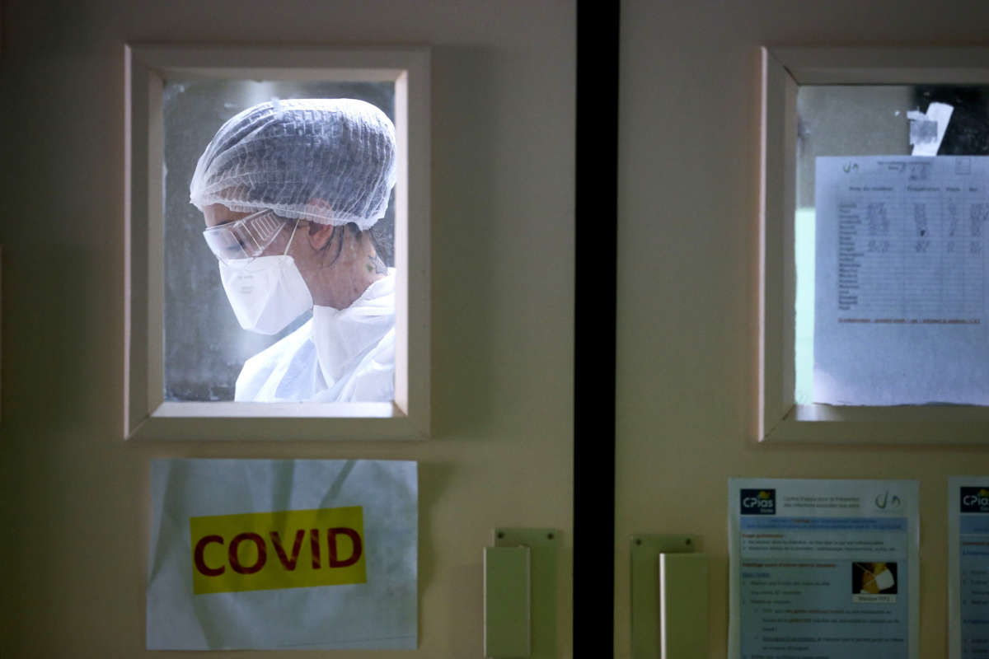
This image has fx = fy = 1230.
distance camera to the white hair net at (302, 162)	143.7 cm
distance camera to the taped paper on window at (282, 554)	142.5 cm
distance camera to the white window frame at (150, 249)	141.5 cm
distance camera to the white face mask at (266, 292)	145.0 cm
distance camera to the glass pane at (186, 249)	143.9 cm
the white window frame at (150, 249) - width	34.4 cm
